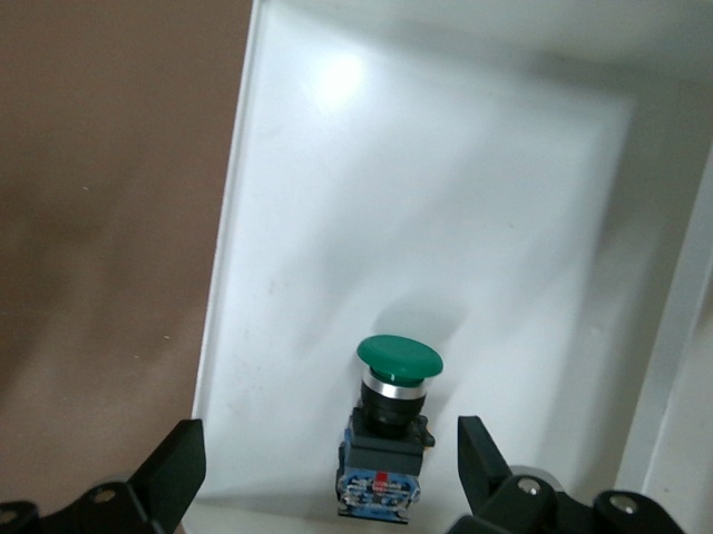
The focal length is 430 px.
<question>What depth would a depth sensor at the camera report for the button near x=389, y=429 in inches? Roughly is fine.</question>
<answer>7 inches</answer>
<question>depth of the spot at pixel x=511, y=265
(Unit: inches) Roughly is fine.</question>
<answer>8 inches</answer>
<question>Any idea how far the button near x=389, y=429 is from the spot at pixel x=640, y=213 in inches? Roughly is fine.</question>
<answer>6 inches</answer>
<question>Tell me the distance between the camera and the spot at pixel x=328, y=495. (Unit: inches) Roughly is fine.</question>
<answer>9 inches</answer>
<question>camera to the spot at pixel x=599, y=48 distance pls
(Unit: inches) Roughly is fine.</question>
<answer>7 inches</answer>
<question>Does the spot at pixel x=640, y=213 lie beyond 20 inches of the camera?</question>
<answer>no</answer>
<question>How far is the spot at pixel x=612, y=332 located from the spot at pixel x=599, y=48 in inches? Roughly is fine.</question>
<answer>5 inches</answer>
